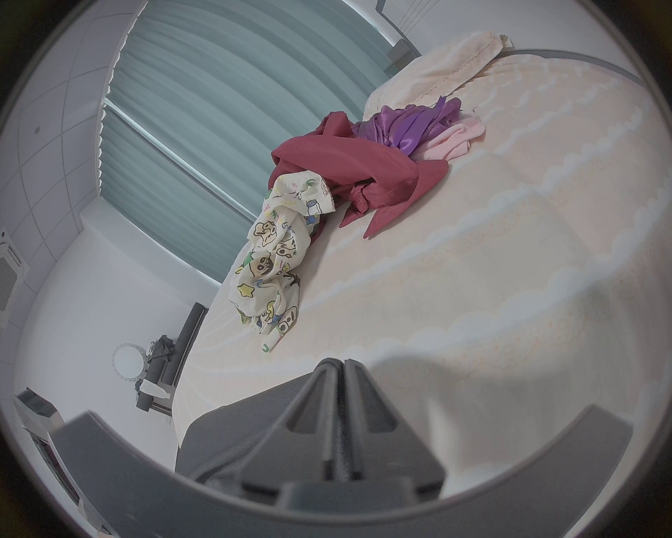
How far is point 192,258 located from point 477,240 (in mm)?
3018

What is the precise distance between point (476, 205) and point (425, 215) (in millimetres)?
48

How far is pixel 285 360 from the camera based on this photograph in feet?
0.625

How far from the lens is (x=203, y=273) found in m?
2.423

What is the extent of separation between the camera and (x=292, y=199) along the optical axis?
10.08 inches

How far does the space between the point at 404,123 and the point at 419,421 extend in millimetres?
311

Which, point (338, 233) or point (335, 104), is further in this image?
point (335, 104)

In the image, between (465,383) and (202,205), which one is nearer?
(465,383)

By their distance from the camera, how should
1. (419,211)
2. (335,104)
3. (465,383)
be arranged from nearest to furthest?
(465,383)
(419,211)
(335,104)

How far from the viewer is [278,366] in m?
0.193

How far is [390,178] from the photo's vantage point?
16.2cm

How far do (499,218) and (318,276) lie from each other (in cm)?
20.7

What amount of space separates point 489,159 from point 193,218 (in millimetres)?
2410

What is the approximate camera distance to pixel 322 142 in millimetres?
189

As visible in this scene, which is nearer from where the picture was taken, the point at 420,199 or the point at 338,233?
the point at 420,199

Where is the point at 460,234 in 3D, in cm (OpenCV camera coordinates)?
(9.4, -2.6, 11.9)

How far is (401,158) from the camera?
0.152m

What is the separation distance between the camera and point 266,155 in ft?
4.088

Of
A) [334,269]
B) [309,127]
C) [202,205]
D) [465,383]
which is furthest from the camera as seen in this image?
[202,205]

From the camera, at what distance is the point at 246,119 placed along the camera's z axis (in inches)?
40.33

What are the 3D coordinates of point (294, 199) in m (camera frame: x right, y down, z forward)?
(-0.061, -0.104, 0.258)

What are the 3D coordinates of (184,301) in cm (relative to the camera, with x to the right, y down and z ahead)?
(-227.6, 48.2, 223.3)

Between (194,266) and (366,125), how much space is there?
9.961 ft
